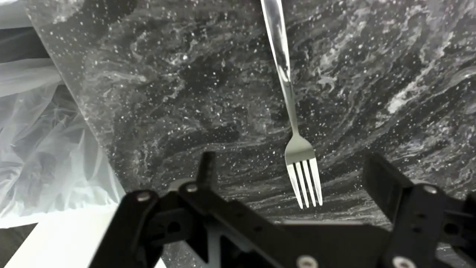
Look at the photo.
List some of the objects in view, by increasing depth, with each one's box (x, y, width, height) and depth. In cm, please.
- silver metal fork: [261, 0, 61, 209]; 24.6 cm
- clear plastic bag: [0, 60, 124, 168]; 57.0 cm

